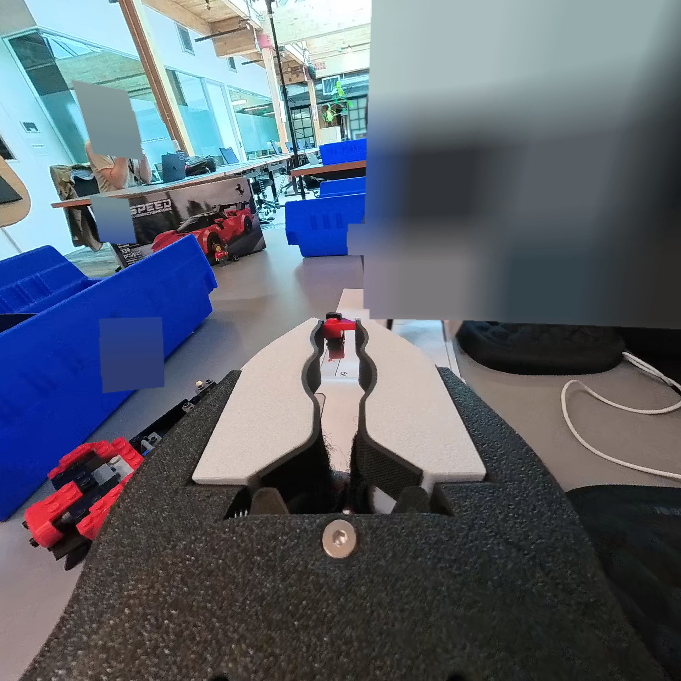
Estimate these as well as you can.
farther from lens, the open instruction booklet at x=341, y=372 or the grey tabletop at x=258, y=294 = grey tabletop
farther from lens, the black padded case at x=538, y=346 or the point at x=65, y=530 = black padded case at x=538, y=346
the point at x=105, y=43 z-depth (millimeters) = 4024
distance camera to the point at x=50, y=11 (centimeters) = 346.9
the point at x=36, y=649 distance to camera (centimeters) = 13.0
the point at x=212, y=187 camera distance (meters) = 0.537
